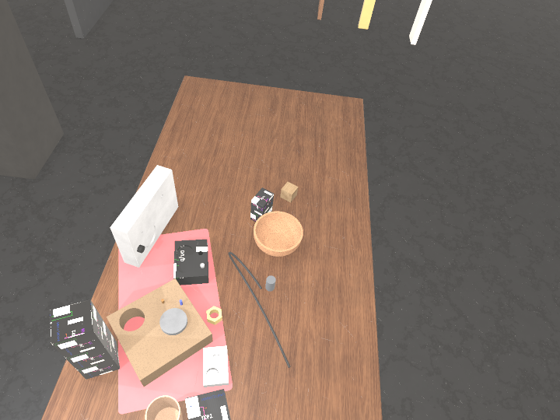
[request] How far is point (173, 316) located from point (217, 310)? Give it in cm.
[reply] approx. 9.8 centimeters
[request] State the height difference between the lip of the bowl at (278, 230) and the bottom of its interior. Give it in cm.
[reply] approx. 5.1 centimeters
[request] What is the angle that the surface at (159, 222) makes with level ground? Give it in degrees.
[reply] approx. 90°
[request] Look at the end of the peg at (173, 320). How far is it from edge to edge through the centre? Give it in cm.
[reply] approx. 5.5 centimeters
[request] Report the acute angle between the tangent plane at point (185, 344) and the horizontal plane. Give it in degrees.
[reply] approx. 1°
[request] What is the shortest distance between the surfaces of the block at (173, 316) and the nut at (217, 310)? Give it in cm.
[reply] approx. 1.3 centimeters
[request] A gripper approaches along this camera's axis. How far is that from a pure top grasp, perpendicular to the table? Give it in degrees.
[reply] approx. 39°
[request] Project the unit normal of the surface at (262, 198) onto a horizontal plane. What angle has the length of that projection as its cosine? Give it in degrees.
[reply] approx. 89°
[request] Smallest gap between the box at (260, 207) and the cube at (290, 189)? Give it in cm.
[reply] approx. 5.9 centimeters
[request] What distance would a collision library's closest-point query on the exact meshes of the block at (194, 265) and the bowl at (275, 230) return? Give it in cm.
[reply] approx. 11.3 centimeters
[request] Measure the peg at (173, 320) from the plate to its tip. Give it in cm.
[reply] approx. 1.0 centimeters
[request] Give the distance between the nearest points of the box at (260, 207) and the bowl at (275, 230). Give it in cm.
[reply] approx. 0.8 centimeters
